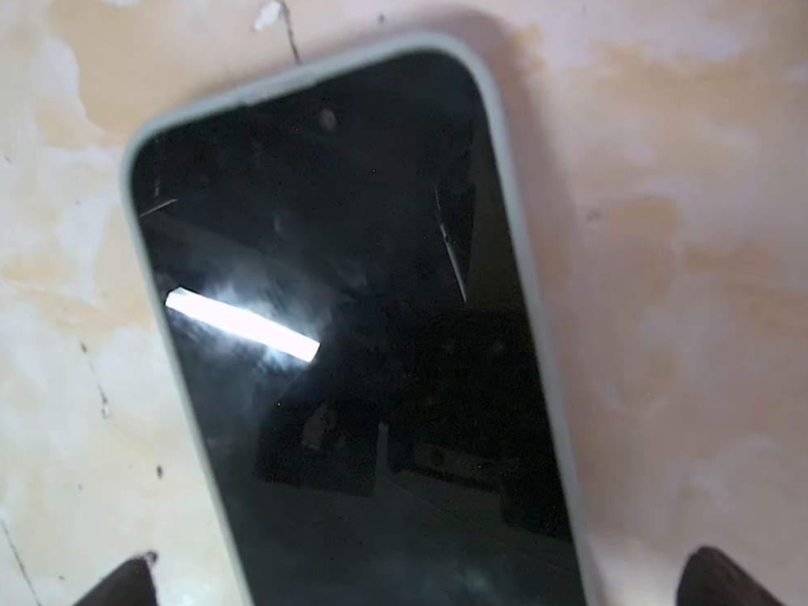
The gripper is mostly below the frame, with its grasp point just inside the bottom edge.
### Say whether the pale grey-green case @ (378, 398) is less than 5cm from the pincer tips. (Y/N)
Y.

